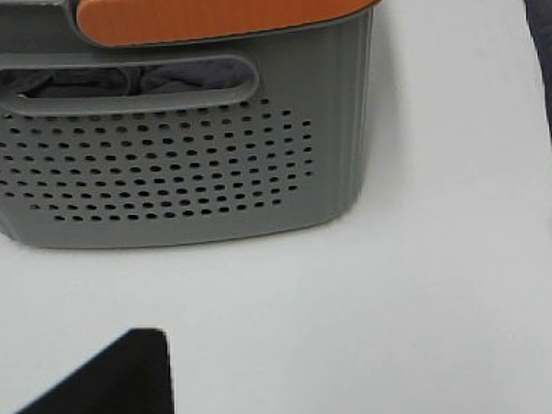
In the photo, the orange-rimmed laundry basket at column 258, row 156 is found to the left of the gripper.
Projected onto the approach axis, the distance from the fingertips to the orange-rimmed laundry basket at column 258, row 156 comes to 27 cm.
